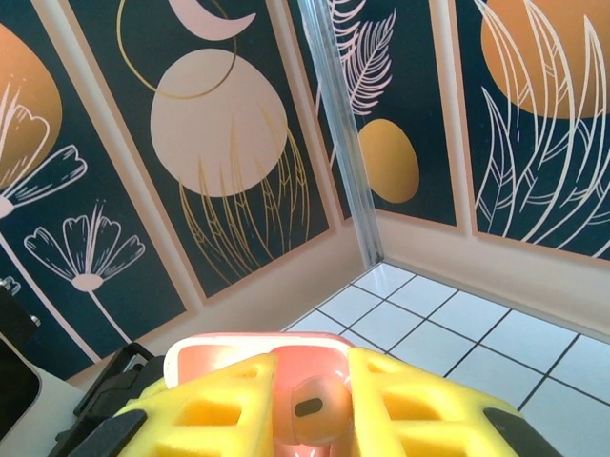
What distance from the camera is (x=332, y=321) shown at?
0.733m

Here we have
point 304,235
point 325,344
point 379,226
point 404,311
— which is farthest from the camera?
point 379,226

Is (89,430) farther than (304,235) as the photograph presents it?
No

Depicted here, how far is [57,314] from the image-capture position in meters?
0.583

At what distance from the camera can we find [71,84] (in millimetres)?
534

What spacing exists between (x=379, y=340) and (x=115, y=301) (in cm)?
45.3

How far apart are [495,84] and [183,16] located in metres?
0.487

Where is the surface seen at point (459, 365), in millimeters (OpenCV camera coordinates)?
(231, 198, 558)

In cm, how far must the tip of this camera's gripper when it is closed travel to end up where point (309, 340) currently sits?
1.1

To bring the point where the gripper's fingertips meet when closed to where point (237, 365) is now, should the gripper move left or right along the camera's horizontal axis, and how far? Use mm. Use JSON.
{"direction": "left", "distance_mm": 17}

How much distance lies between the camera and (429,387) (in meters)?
0.070

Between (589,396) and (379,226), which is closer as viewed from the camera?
(589,396)

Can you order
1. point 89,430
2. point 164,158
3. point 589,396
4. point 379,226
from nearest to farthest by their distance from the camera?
1. point 89,430
2. point 589,396
3. point 164,158
4. point 379,226

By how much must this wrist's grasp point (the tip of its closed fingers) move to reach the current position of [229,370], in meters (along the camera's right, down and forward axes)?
(-0.018, -0.005, -0.014)

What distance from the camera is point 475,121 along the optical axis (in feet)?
1.869

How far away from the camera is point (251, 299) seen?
77.2 centimetres

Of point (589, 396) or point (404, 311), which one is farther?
point (404, 311)

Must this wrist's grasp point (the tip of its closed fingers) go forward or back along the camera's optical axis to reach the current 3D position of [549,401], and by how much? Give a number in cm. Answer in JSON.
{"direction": "forward", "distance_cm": 37.8}

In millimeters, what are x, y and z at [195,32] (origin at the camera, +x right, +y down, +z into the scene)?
(-179, -328, 614)

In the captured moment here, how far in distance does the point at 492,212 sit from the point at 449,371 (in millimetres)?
265

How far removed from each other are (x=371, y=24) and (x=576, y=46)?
0.325 m

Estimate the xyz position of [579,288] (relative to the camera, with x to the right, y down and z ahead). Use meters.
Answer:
(0.409, 0.084, 0.553)

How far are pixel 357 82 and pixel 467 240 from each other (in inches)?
14.38

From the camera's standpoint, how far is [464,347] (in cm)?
58.4

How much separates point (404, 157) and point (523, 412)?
0.457 metres

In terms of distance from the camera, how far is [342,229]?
0.873 metres

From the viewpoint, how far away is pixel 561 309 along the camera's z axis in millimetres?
589
